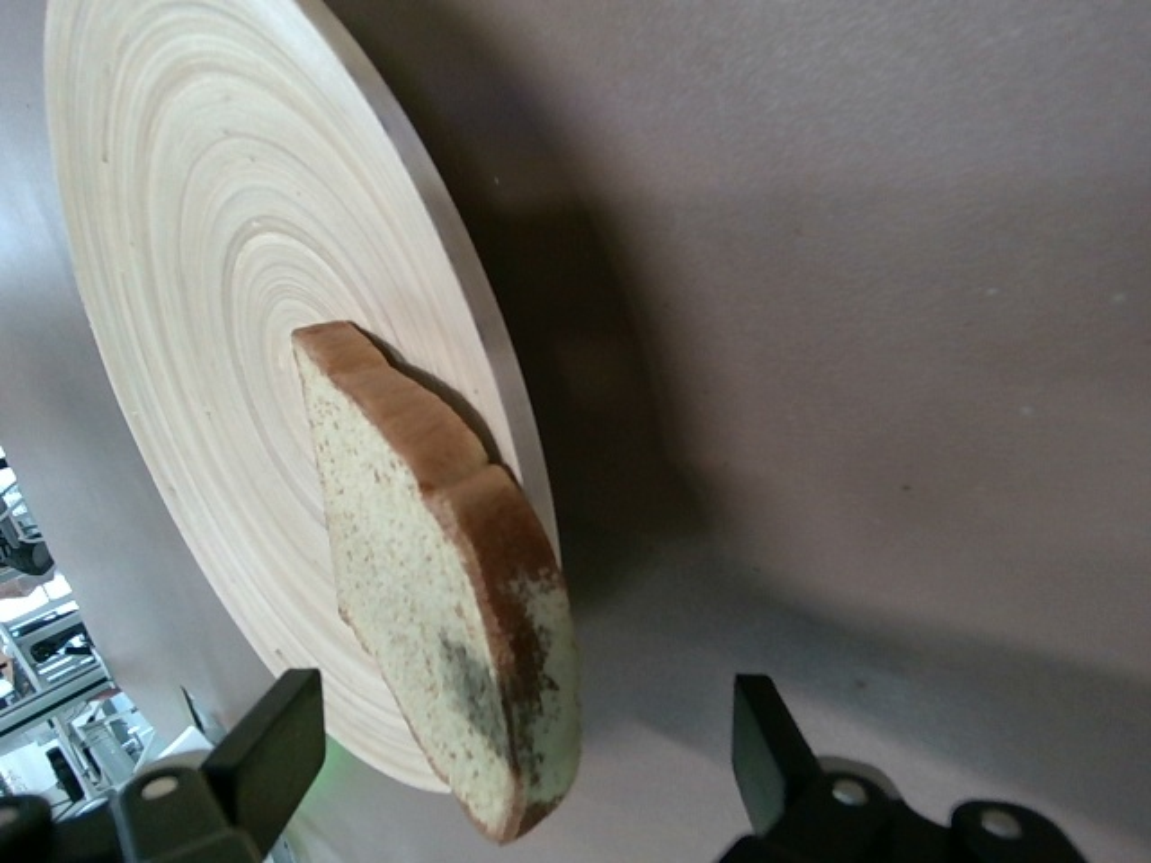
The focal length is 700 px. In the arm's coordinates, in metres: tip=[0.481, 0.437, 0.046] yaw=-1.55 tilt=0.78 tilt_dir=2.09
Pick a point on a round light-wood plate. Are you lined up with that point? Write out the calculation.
Round light-wood plate: at (254, 193)
Going straight down, the gripper lands at: (534, 687)
Error right in the image ≈ -0.150 m
Error up in the image ≈ 0.097 m
Image right, in the arm's axes = (cos(yaw), sin(yaw)) = (cos(-1.55), sin(-1.55)) = (0.021, -1.000)
Image up, in the arm's axes = (-sin(yaw), cos(yaw)) = (1.000, 0.021)
Move = error right × image right + error up × image up = -0.150 × (0.021, -1.000) + 0.097 × (1.000, 0.021) = (0.094, 0.152) m
Target = tip + move = (0.481, 0.437) + (0.094, 0.152) = (0.575, 0.589) m
Length of the move = √(0.094² + 0.152²) = 0.179 m
Lined up (within 0.02 m)? 0.179 ≥ 0.02, so no
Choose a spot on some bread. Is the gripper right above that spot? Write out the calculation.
Bread: at (450, 583)
Going straight down, the gripper lands at: (534, 687)
Error right in the image ≈ -0.009 m
Error up in the image ≈ 0.034 m
Image right, in the arm's axes = (cos(yaw), sin(yaw)) = (cos(-1.55), sin(-1.55)) = (0.021, -1.000)
Image up, in the arm's axes = (-sin(yaw), cos(yaw)) = (1.000, 0.021)
Move = error right × image right + error up × image up = -0.009 × (0.021, -1.000) + 0.034 × (1.000, 0.021) = (0.034, 0.010) m
Target = tip + move = (0.481, 0.437) + (0.034, 0.010) = (0.515, 0.447) m
Length of the move = √(0.034² + 0.010²) = 0.035 m
Lined up (within 0.02 m)? 0.035 ≥ 0.02, so no
